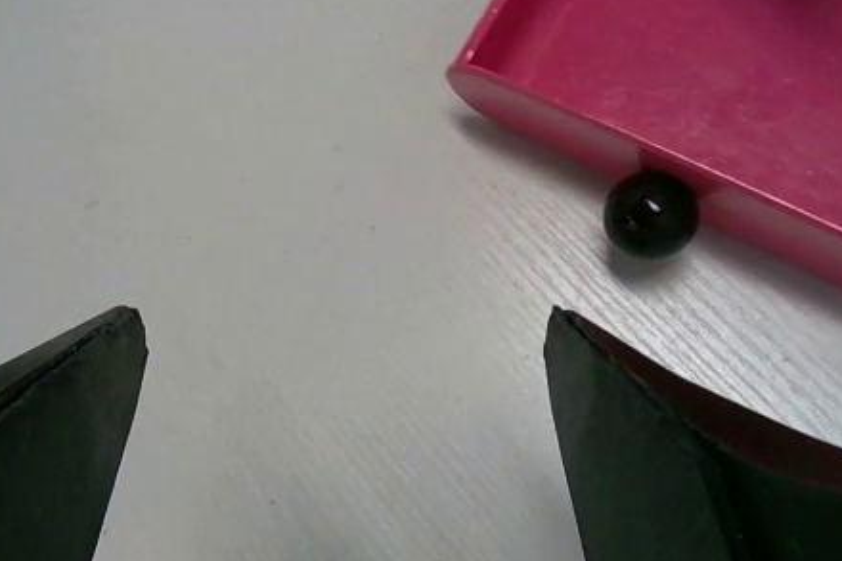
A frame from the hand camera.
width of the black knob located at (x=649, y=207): 0.028 meters
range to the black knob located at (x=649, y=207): 0.238 meters
